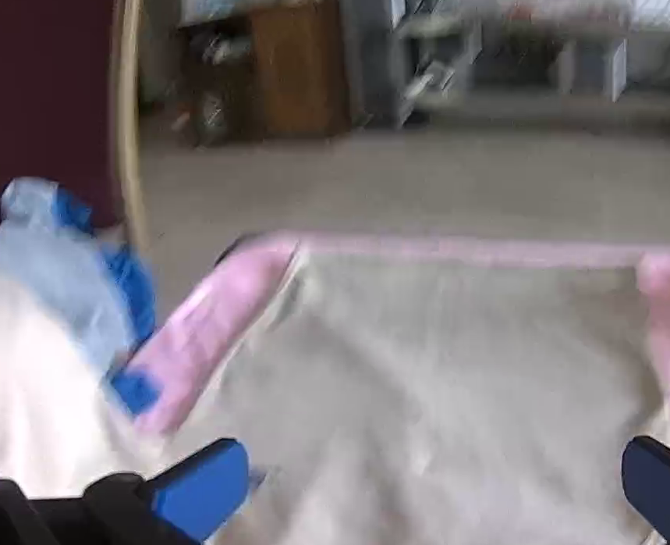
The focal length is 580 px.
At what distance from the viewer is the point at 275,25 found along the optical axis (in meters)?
2.33

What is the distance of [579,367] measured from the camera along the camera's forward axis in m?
0.46

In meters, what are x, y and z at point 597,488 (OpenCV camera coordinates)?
(0.177, 0.149, 0.347)

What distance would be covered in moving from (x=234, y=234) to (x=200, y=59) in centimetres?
120.6

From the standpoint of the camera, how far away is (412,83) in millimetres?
2417

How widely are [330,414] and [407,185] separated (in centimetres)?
157.4

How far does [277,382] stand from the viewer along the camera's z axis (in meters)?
0.52

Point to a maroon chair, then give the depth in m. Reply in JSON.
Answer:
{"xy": [52, 60], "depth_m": 0.657}

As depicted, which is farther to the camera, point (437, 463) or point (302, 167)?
point (302, 167)

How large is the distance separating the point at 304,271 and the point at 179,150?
2.43m

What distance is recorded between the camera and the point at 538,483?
363 millimetres

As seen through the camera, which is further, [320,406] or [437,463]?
[320,406]

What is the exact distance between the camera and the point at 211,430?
47.0 centimetres

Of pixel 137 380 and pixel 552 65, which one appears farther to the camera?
pixel 552 65

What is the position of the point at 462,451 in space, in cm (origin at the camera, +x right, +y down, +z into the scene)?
(9.2, 13.2, 40.3)

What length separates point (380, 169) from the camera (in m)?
2.15

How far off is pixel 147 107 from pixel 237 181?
2.20 metres

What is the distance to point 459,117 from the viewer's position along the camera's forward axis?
252.3cm

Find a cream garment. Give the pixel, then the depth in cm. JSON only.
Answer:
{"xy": [449, 382], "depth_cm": 47.6}
